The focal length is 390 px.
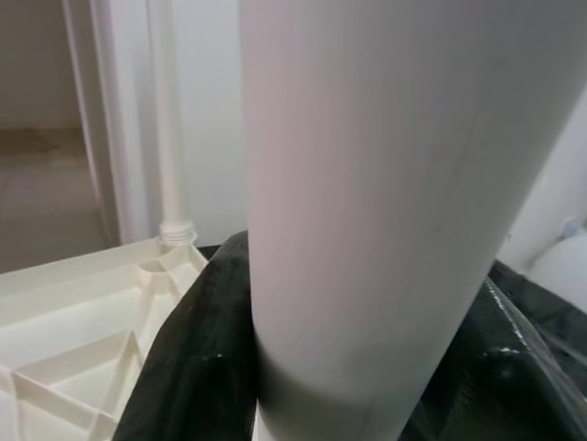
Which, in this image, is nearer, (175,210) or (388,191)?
(388,191)

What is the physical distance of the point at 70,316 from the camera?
1.435ft

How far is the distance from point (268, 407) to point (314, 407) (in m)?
0.010

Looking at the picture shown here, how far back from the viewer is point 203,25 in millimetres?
499

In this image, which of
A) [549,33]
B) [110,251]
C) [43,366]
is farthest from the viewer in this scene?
[110,251]

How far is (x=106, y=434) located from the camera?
0.297 meters

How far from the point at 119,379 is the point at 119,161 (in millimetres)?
286

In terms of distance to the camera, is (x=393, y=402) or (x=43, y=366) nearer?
(x=393, y=402)

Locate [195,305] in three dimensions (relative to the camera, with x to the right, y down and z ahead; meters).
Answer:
(-0.016, 0.014, 0.062)

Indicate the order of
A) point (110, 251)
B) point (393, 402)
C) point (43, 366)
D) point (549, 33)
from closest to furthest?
1. point (549, 33)
2. point (393, 402)
3. point (43, 366)
4. point (110, 251)

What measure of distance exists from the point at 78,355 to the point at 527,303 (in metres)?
0.546

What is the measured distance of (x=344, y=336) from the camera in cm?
5.4

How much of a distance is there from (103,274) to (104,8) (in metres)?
0.309

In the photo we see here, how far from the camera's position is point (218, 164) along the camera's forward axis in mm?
584

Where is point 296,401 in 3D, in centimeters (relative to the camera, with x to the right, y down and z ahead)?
(0.1, 2.9, 6.2)

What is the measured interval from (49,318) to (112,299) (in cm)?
6.6

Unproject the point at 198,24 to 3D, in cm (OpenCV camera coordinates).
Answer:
(-12.2, -25.2, 49.6)

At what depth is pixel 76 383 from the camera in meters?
0.353

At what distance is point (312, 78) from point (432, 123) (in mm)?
15

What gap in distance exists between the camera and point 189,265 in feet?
1.728

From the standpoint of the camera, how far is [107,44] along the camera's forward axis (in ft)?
1.505

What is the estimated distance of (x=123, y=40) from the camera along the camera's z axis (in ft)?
1.499

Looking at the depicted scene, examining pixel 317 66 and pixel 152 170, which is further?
pixel 152 170
